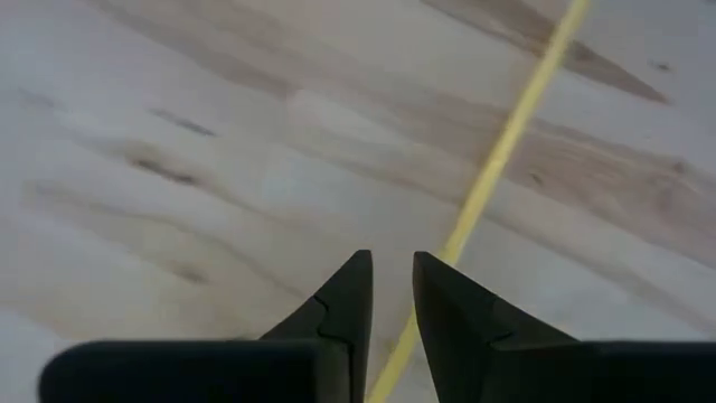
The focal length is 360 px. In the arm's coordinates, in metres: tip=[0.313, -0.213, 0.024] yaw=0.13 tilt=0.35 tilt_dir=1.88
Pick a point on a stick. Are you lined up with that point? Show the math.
Stick: at (502, 146)
Where the gripper would land: (391, 249)
Offset right in the picture ≈ 0.043 m
Offset up in the picture ≈ 0.040 m
Picture right, in the arm's axes = (cos(yaw), sin(yaw)) = (cos(0.13), sin(0.13)) = (0.992, 0.130)
Picture up, in the arm's axes = (-sin(yaw), cos(yaw)) = (-0.130, 0.992)
Move = offset right × picture right + offset up × picture up = 0.043 × (0.992, 0.130) + 0.040 × (-0.130, 0.992) = (0.037, 0.045) m
Target = tip + move = (0.313, -0.213) + (0.037, 0.045) = (0.350, -0.168) m
Length of the move = √(0.037² + 0.045²) = 0.058 m
Lined up (within 0.02 m)? 0.058 ≥ 0.02, so no
